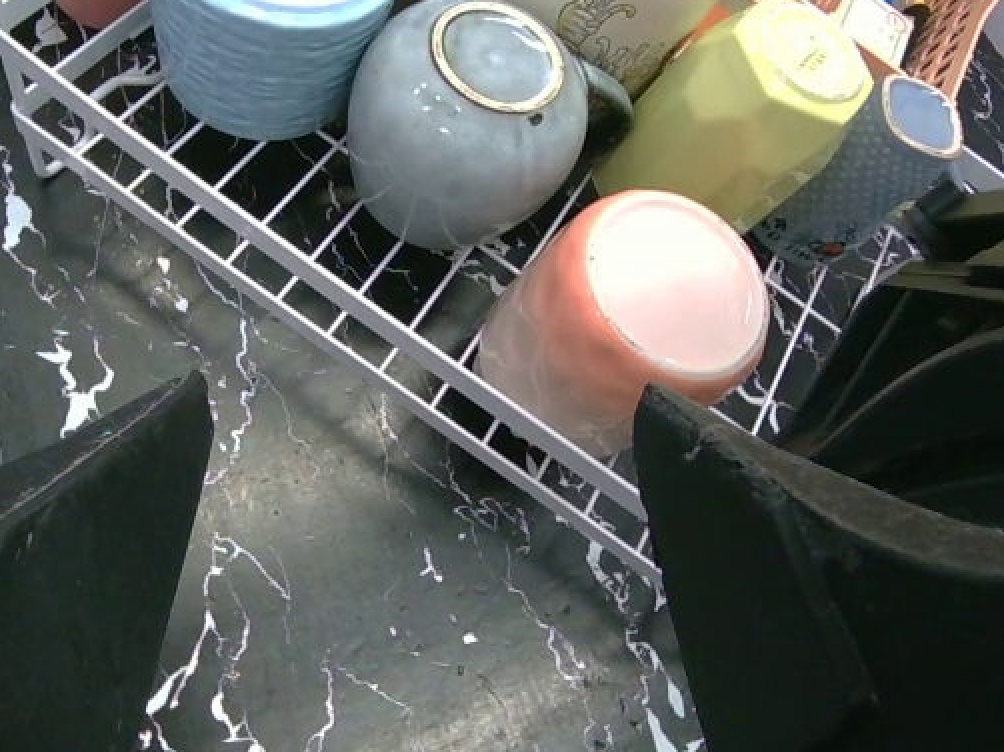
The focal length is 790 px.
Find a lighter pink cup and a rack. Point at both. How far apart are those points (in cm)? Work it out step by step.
Lighter pink cup: at (649, 293), depth: about 26.8 cm
Rack: at (223, 211), depth: about 27.1 cm
Difference in the image plane: about 14.9 cm
Depth difference = 27.1 - 26.8 = 0.3 cm
Distance = sqrt(difference in the image plane^2 + depth difference^2) = sqrt(14.9^2 + 0.3^2) = 14.9 cm
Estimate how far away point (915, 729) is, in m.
0.065
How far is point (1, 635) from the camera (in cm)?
7.8
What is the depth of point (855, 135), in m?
0.346
